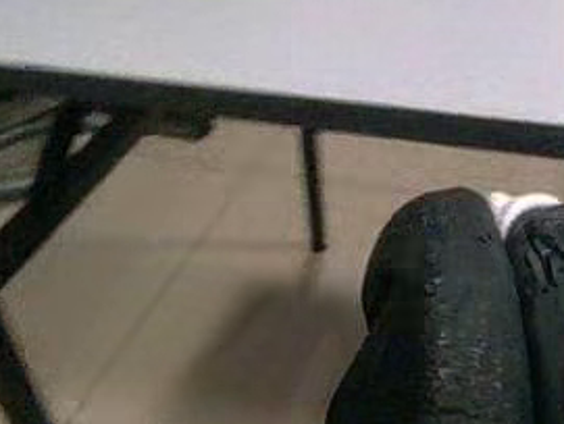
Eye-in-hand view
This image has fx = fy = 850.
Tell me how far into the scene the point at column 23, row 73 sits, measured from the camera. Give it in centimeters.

approx. 37.3 cm

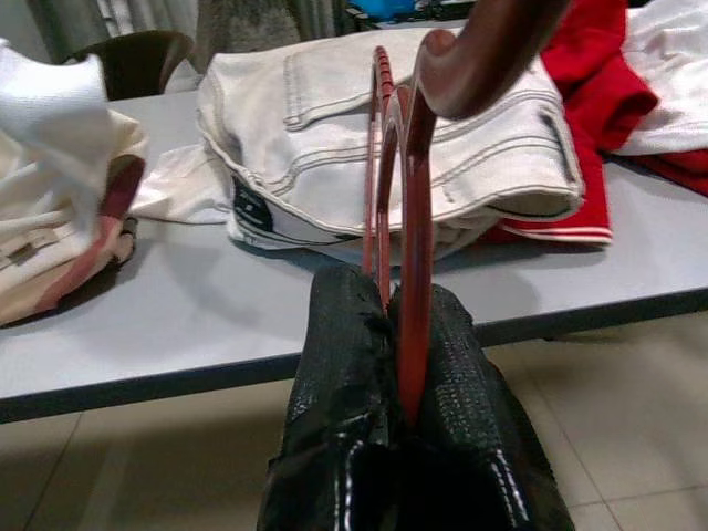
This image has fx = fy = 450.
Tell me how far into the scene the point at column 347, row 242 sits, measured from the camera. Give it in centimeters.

approx. 23.3 cm

